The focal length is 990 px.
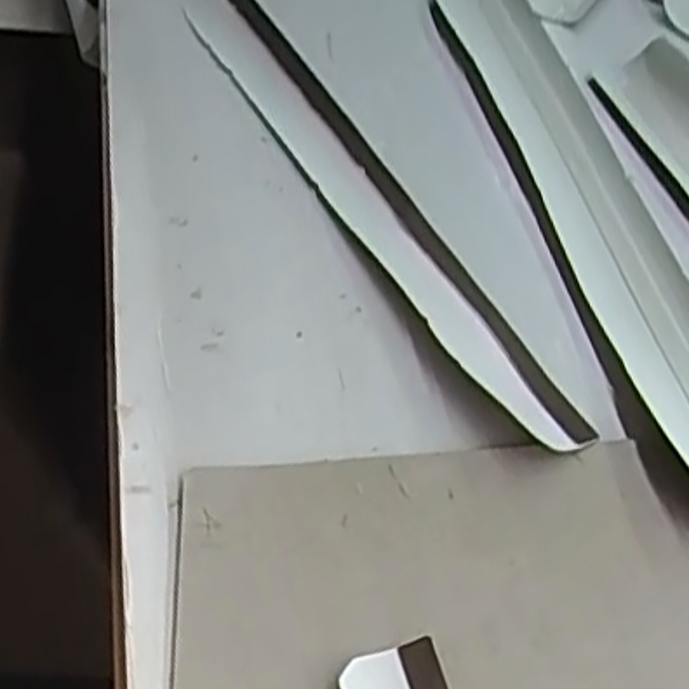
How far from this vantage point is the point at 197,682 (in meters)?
0.235

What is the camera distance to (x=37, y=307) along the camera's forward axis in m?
0.583

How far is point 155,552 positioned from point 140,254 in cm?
10.4

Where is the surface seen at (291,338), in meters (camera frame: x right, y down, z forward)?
(-0.016, -0.002, 0.301)

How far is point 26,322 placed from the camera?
593 mm

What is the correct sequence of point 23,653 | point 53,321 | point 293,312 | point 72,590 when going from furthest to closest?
1. point 23,653
2. point 72,590
3. point 53,321
4. point 293,312

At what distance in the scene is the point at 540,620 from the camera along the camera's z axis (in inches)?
9.59

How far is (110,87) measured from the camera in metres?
0.377

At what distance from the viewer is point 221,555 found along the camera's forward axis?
0.255 m

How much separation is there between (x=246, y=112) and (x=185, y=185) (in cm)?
3.6

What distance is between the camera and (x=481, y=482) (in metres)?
0.267

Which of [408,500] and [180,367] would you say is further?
[180,367]

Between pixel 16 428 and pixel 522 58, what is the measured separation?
0.444 m

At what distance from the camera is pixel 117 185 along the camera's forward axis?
345mm

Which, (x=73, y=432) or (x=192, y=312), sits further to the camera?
(x=73, y=432)

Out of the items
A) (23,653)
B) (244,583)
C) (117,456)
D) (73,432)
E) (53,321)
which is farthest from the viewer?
(23,653)

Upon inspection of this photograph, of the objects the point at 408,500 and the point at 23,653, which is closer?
the point at 408,500

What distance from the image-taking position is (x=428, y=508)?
0.861 ft

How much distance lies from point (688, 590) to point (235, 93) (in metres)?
0.232

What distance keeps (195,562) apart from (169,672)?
0.095 feet

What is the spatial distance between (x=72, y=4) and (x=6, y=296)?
196mm

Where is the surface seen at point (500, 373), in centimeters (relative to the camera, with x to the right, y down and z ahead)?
(4.5, 0.8, 28.1)

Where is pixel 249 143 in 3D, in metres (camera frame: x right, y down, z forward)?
(-0.033, -0.070, 0.352)
